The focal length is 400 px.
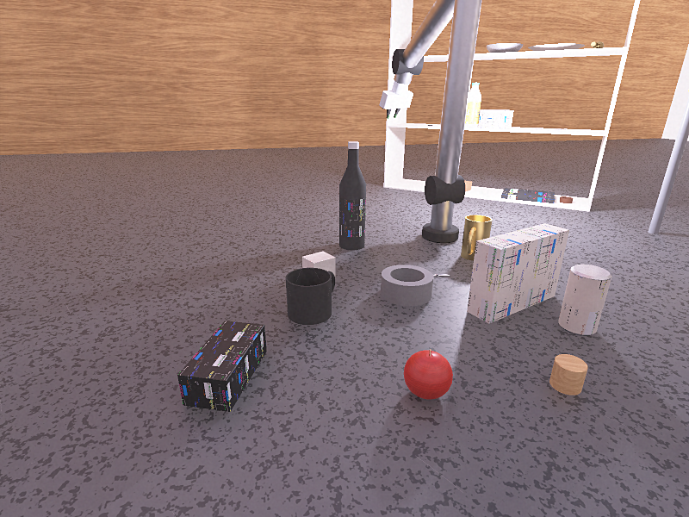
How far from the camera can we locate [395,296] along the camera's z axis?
86.1 cm

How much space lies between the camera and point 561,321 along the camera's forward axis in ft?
2.542

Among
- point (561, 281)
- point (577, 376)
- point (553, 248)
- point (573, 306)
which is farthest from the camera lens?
point (561, 281)

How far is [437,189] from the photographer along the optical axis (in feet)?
3.855

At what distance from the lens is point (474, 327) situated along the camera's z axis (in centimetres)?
78.3

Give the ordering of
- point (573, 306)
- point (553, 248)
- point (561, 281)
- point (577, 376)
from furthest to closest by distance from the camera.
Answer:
point (561, 281)
point (553, 248)
point (573, 306)
point (577, 376)

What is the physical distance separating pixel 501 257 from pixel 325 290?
33.7 centimetres

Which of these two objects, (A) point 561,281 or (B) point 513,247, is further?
(A) point 561,281

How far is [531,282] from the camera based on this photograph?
831mm

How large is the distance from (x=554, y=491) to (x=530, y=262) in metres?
0.452

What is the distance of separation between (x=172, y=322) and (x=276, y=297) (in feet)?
0.714

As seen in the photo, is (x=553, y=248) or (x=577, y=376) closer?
(x=577, y=376)

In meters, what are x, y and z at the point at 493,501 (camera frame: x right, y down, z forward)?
(0.164, 0.269, 0.444)

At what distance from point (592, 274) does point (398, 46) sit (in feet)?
4.917

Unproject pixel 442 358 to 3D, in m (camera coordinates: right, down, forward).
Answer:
(0.142, 0.146, 0.584)

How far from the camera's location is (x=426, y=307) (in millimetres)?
856

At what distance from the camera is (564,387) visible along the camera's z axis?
0.602m

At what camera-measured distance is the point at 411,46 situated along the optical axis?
1366mm

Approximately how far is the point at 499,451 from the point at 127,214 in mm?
1482

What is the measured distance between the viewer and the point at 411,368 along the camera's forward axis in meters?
0.579

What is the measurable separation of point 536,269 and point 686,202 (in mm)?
1431

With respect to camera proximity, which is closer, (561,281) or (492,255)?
(492,255)

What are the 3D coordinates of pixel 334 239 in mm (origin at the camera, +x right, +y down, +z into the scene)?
(-31, -61, 1264)
